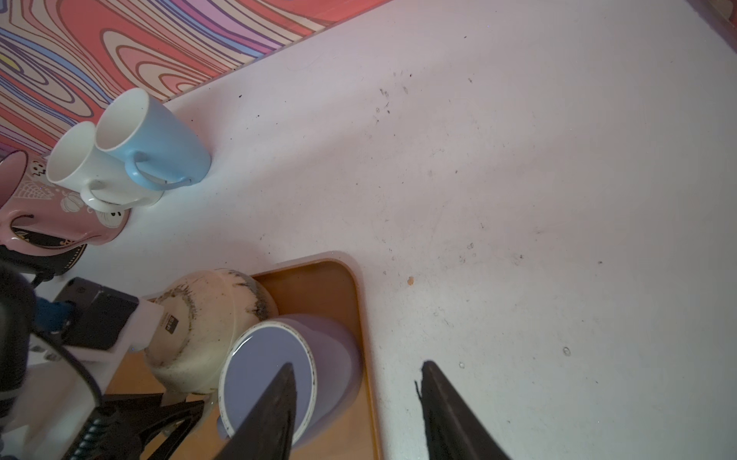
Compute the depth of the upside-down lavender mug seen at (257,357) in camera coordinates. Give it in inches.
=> Depth: 7.2 in.
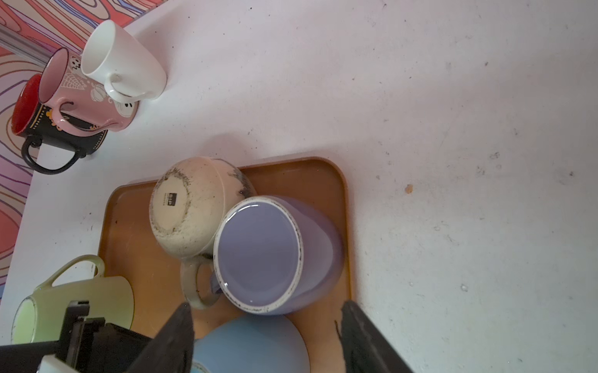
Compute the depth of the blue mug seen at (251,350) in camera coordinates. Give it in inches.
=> Depth: 7.8 in.
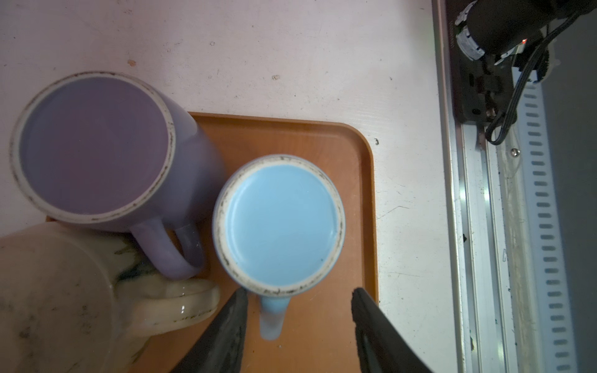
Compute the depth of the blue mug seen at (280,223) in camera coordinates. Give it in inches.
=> Depth: 3.7 in.
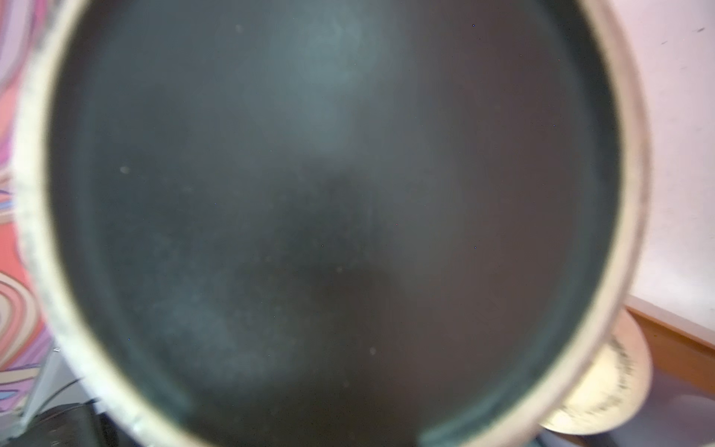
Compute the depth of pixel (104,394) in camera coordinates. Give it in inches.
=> Depth: 3.6 in.
